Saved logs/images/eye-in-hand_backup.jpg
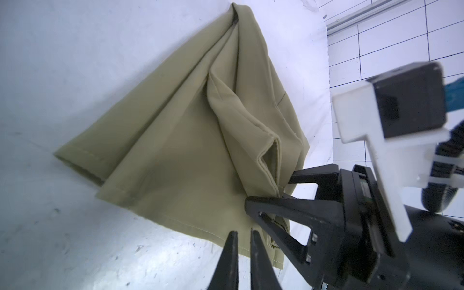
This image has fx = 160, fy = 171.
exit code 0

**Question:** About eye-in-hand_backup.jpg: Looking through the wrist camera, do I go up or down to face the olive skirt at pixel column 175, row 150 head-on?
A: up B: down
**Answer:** A: up

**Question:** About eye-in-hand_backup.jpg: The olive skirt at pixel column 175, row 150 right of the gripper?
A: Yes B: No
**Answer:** B: No

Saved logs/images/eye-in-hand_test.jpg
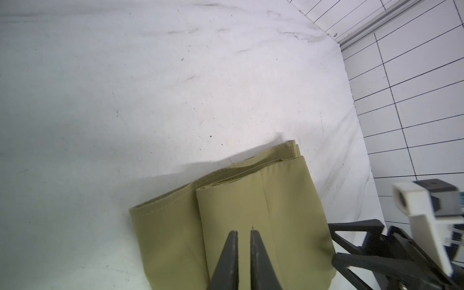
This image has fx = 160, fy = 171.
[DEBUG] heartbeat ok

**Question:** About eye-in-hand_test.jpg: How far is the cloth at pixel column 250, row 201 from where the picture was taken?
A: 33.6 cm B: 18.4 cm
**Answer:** B: 18.4 cm

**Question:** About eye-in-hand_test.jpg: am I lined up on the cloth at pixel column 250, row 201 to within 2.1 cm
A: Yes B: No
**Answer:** B: No

